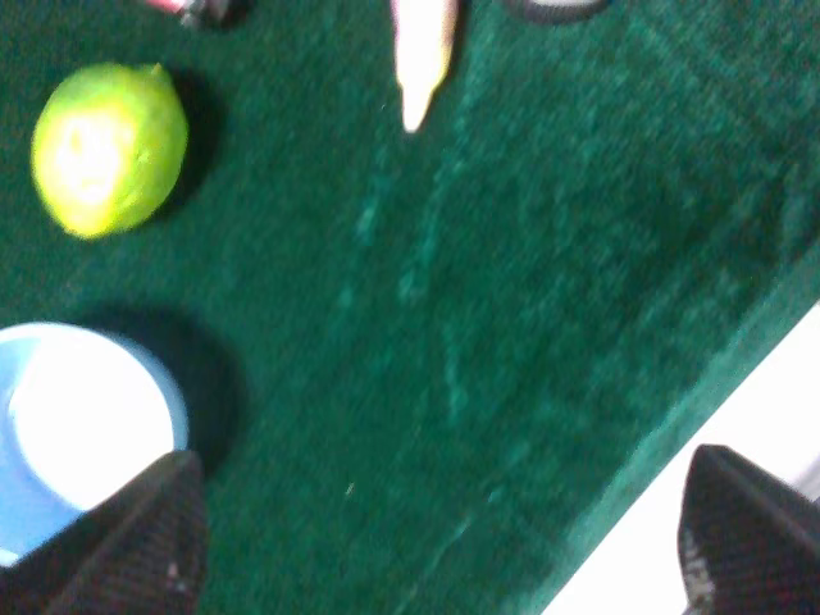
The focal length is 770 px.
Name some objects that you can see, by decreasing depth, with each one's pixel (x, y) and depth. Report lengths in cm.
light blue cup: [83, 411]; 40.3 cm
yellow pink marker: [424, 30]; 38.7 cm
green apple: [109, 144]; 35.5 cm

